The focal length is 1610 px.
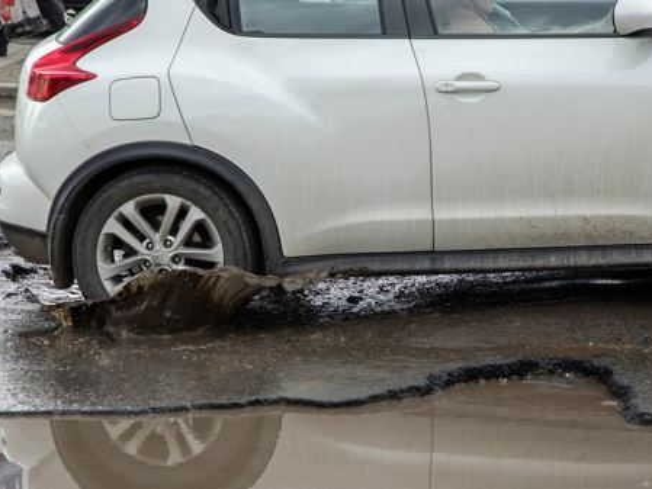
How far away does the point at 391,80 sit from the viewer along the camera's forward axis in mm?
6283

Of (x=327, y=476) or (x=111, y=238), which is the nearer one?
(x=327, y=476)

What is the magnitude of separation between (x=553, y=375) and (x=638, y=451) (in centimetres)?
83

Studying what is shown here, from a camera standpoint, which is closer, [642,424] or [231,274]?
[642,424]

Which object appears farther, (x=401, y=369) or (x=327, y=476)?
(x=401, y=369)

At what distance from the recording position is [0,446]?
532cm

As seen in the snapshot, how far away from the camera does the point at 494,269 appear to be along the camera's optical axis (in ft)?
21.1

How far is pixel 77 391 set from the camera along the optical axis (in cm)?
578

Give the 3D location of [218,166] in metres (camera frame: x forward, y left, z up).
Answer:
(6.34, 0.42, 0.31)

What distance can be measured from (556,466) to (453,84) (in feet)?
5.87

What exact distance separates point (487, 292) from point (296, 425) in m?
1.83

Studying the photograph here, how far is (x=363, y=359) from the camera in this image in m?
6.09

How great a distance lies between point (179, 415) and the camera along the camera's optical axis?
5.54 metres

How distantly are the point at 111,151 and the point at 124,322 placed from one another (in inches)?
27.1

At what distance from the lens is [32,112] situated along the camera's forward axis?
6.52 metres

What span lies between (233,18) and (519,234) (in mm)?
1437

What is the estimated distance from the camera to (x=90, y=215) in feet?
21.3

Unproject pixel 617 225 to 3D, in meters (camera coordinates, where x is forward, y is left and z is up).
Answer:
(6.33, -1.15, 0.07)

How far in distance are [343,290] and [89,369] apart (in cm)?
153

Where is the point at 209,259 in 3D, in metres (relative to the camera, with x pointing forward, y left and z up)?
(6.44, 0.47, -0.06)

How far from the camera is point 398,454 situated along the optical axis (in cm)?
520
